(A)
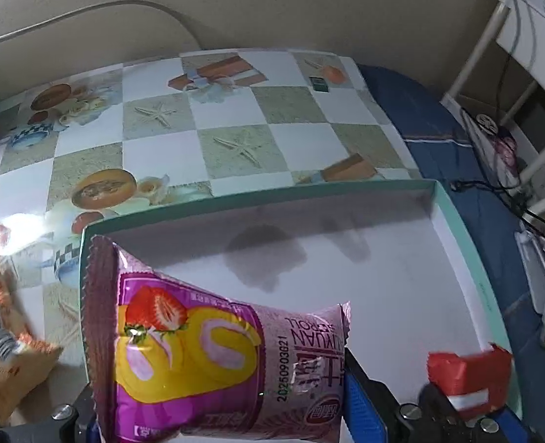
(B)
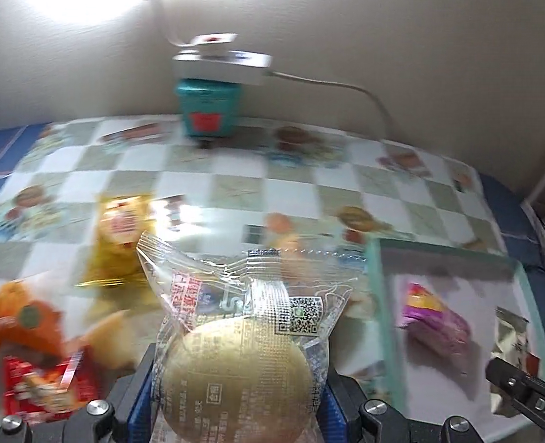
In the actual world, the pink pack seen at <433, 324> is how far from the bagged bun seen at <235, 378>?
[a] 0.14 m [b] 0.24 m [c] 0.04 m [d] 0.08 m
[b]
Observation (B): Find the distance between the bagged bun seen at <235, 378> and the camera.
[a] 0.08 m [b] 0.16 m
[a]
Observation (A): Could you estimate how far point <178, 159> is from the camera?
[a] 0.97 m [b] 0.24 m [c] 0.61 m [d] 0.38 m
[b]
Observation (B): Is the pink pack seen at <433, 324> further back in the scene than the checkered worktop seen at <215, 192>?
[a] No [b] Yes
[a]
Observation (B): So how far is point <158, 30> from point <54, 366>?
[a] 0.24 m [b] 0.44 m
[b]
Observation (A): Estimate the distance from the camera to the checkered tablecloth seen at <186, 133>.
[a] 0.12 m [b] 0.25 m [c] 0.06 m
[b]
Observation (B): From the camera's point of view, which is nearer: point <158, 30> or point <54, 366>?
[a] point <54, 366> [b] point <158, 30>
[a]
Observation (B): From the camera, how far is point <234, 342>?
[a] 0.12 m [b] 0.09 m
[b]
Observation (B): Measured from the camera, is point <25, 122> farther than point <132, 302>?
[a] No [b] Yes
[b]
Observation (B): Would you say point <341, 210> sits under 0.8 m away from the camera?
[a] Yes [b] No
[a]
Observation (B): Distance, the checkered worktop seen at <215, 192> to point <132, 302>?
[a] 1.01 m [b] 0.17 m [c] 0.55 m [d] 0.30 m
[b]
